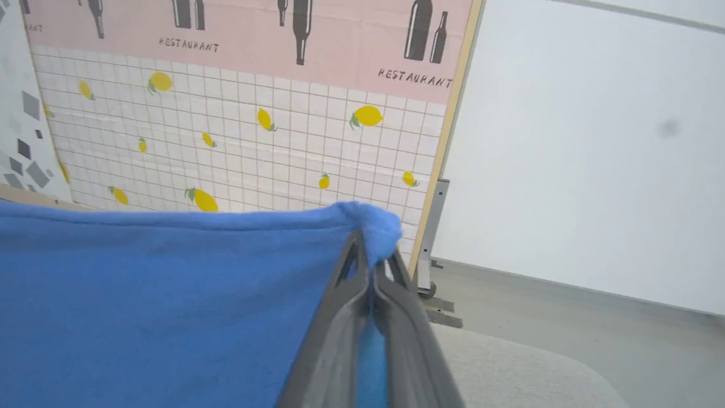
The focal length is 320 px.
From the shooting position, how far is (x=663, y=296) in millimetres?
1025

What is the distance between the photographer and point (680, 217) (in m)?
0.919

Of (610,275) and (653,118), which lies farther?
(610,275)

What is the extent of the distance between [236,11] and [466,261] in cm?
100.7

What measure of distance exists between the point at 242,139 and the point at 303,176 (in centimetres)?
19.9

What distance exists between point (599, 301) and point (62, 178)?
6.345 feet

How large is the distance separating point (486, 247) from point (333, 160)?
60.1 cm

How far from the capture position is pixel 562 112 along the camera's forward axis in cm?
87.3

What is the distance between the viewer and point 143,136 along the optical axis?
0.963 meters

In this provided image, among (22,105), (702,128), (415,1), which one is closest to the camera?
(415,1)

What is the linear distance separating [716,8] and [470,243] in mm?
849

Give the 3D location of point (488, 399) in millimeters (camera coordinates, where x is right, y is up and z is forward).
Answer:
(147, -227, 365)

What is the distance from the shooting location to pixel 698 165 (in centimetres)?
85.4

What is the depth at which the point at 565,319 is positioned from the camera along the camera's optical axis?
1.022 metres

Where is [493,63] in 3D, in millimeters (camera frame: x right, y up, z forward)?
(354, 377, 860)

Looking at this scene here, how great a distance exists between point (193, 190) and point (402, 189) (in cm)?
66.1

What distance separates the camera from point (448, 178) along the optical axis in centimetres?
100.8

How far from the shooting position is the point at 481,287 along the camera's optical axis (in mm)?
1126

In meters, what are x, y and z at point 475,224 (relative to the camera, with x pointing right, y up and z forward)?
(0.374, -0.067, 1.057)

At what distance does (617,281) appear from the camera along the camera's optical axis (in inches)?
40.87

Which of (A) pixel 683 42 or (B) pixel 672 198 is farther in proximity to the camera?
(B) pixel 672 198

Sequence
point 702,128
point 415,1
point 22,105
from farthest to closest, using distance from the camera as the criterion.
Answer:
point 22,105, point 702,128, point 415,1

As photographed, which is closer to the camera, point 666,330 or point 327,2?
point 327,2
